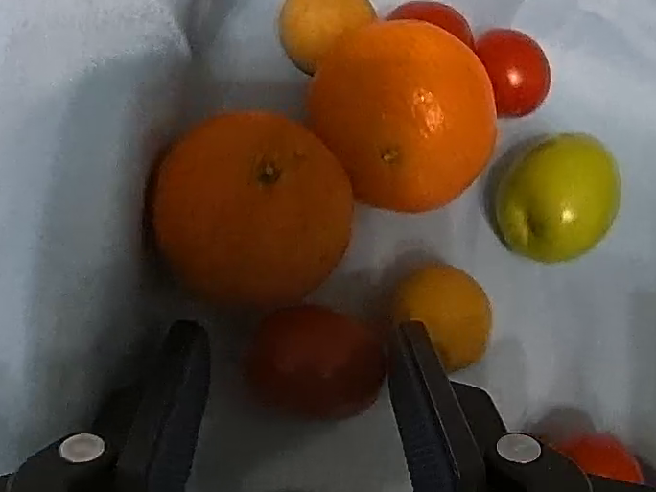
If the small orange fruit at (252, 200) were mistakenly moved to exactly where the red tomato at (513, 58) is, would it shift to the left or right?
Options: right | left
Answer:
right
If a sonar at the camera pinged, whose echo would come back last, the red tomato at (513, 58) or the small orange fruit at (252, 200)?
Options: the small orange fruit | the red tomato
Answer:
the red tomato
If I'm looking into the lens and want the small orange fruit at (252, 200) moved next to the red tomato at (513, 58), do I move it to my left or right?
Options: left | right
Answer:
left
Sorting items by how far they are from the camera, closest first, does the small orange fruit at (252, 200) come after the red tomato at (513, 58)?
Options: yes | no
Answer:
no
